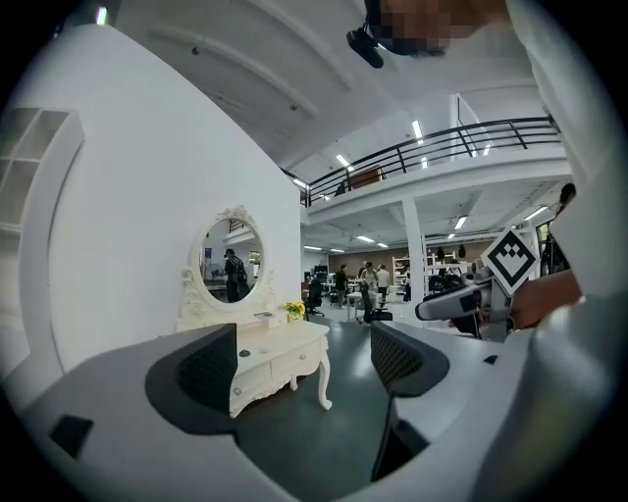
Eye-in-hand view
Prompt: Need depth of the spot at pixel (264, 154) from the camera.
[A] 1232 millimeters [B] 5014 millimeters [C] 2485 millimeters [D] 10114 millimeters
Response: [A] 1232 millimeters

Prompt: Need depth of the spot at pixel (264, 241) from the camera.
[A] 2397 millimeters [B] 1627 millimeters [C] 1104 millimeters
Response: [C] 1104 millimeters

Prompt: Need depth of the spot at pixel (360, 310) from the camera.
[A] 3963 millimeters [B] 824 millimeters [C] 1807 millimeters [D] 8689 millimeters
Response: [A] 3963 millimeters

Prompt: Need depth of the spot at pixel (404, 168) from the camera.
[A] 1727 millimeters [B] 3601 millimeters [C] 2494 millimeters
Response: [C] 2494 millimeters

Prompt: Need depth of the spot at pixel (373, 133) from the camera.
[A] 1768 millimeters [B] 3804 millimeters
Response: [B] 3804 millimeters

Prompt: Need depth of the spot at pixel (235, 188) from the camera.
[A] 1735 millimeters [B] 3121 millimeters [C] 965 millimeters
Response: [C] 965 millimeters

